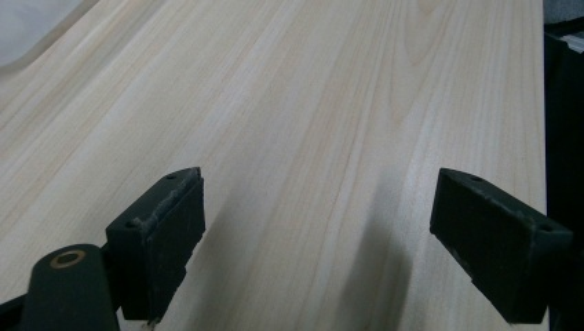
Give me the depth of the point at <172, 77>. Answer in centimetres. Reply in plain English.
Along the camera's viewing axis, the point at <172, 77> is 14.0 cm out.
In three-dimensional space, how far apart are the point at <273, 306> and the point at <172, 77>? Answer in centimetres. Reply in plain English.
The distance of the point at <273, 306> from the point at <172, 77> is about 10.9 cm.
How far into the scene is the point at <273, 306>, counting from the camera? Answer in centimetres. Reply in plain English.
The estimated depth of the point at <273, 306> from the camera is 10.2 cm.
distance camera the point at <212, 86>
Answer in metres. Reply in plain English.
From the viewpoint of this photo, the point at <212, 86> is 0.139 m away.
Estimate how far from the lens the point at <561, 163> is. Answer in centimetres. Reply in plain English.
The camera sees the point at <561, 163> at a depth of 23.2 cm.
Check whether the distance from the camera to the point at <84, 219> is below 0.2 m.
Yep.
